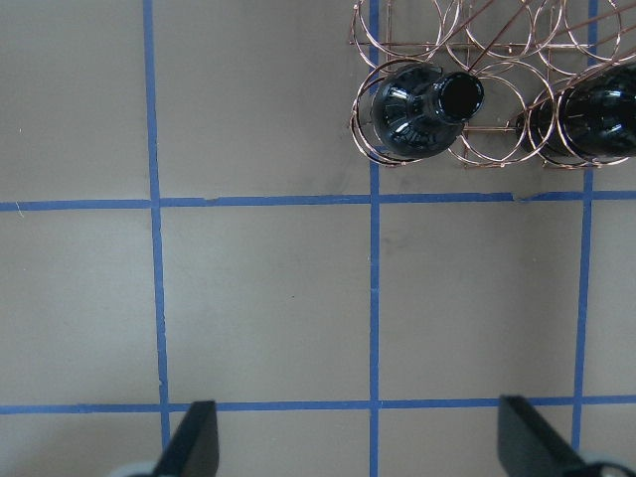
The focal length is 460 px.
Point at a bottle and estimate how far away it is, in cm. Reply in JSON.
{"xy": [418, 126], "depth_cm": 33.2}
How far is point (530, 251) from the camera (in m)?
0.521
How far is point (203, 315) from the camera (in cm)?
52.9
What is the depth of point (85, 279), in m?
0.525
